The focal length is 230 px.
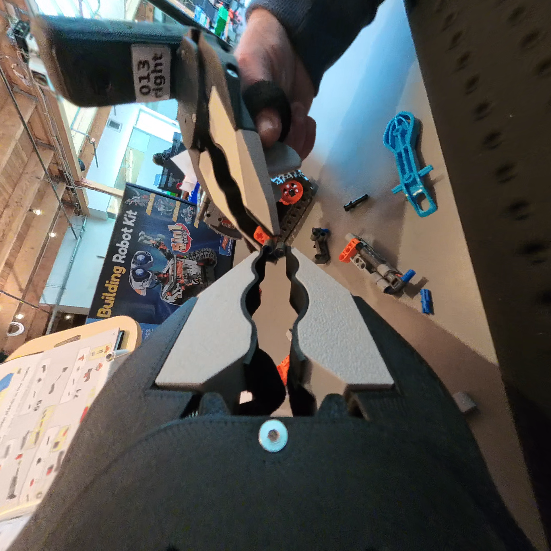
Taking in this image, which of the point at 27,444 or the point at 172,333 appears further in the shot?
the point at 27,444

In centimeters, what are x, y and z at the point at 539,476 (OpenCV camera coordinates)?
(10.4, 7.9, 9.1)

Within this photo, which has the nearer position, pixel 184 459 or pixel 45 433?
pixel 184 459

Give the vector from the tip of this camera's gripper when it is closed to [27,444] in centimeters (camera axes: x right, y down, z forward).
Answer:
(-28.1, 20.7, 11.0)

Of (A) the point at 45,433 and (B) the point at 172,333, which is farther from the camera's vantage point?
(A) the point at 45,433

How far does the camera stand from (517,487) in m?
0.104

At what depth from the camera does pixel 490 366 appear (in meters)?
0.120

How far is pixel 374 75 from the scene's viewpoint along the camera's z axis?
9.50 inches

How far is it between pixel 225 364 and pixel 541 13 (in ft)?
0.720

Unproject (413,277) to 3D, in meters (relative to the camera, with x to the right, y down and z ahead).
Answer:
(0.098, 0.002, 0.163)

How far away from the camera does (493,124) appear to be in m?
0.123

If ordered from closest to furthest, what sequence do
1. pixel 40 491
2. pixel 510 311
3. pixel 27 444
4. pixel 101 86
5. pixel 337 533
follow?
pixel 337 533, pixel 510 311, pixel 101 86, pixel 40 491, pixel 27 444

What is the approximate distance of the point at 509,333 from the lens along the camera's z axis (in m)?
0.104

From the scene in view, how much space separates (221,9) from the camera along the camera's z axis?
2778 mm

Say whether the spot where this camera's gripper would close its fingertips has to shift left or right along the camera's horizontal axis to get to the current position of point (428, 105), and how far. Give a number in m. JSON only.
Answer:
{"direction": "right", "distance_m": 0.120}

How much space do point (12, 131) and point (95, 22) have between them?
5.751 metres

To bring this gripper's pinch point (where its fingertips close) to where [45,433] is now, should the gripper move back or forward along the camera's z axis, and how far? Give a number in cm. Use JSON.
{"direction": "forward", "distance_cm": 11.1}

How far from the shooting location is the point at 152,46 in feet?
0.529

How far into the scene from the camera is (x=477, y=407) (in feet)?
0.395

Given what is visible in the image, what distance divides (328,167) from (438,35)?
13.2 cm

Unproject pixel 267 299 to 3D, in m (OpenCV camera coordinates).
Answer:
(-0.013, 0.035, 0.343)

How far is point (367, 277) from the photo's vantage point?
198 mm

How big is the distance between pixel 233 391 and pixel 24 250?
7178 mm

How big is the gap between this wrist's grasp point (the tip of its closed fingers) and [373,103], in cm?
20.4

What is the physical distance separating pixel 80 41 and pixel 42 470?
1.227ft

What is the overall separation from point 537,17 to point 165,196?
1.652ft

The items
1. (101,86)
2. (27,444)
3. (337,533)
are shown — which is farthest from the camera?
(27,444)
